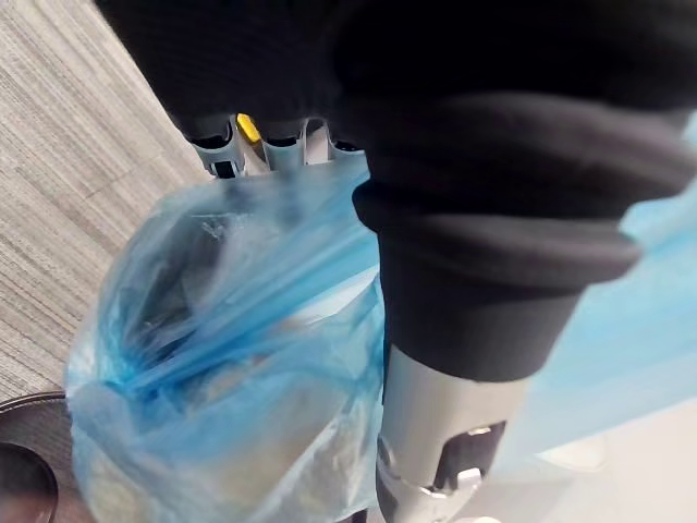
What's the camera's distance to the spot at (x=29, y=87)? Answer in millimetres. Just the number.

620

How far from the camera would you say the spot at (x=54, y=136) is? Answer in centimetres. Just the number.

63.3

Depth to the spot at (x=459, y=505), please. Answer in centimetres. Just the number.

9.2

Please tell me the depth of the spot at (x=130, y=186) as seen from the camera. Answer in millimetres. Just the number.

736

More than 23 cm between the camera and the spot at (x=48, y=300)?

Yes.

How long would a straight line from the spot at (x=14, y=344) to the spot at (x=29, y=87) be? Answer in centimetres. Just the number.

49.6

